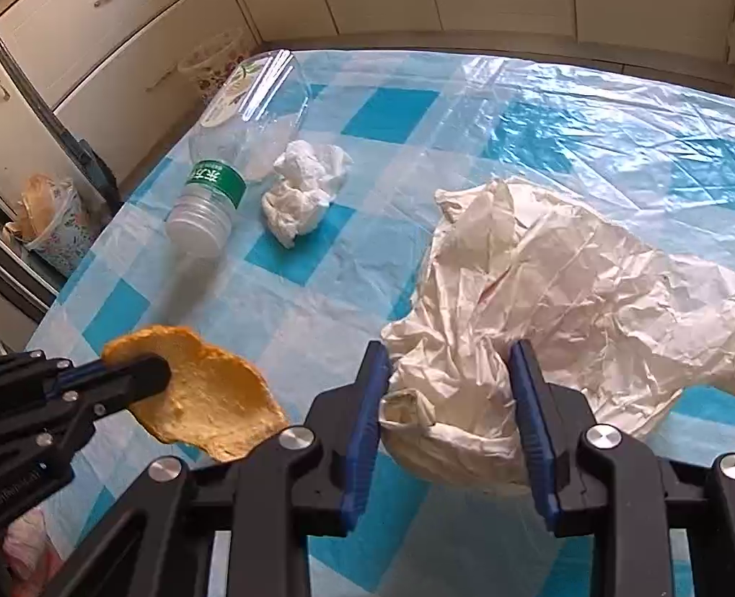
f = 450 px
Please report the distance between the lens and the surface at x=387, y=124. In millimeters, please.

approx. 288 mm

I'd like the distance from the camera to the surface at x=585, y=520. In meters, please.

approx. 0.06 m

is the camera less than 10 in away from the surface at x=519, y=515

yes

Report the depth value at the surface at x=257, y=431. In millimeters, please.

approx. 174 mm

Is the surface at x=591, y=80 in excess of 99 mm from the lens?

yes

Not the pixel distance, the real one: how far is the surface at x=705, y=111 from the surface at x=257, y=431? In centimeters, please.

approx. 30 cm

